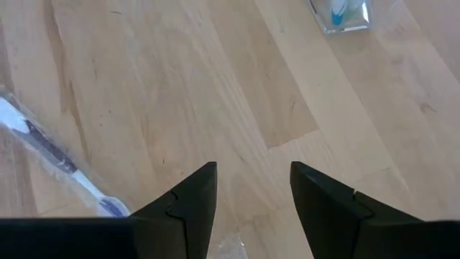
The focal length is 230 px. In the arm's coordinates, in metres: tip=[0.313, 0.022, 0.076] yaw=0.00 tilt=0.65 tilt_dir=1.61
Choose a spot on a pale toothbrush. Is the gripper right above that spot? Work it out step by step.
Pale toothbrush: pixel (13, 119)
Going straight down, the gripper lands at: (247, 182)
Offset right in the picture ≈ -0.198 m
Offset up in the picture ≈ 0.050 m
Picture right, in the arm's axes = (cos(yaw), sin(yaw)) = (cos(0.00), sin(0.00)) = (1.000, 0.000)
Picture up, in the arm's axes = (-sin(yaw), cos(yaw)) = (0.000, 1.000)
Move = offset right * picture right + offset up * picture up = -0.198 * (1.000, 0.000) + 0.050 * (0.000, 1.000) = (-0.198, 0.050) m
Target = tip + move = (0.313, 0.022) + (-0.198, 0.050) = (0.115, 0.072) m
Length of the move = sqrt((-0.198)^2 + 0.050^2) = 0.204 m
Lined up (within 0.02 m)? 0.204 >= 0.02, so no
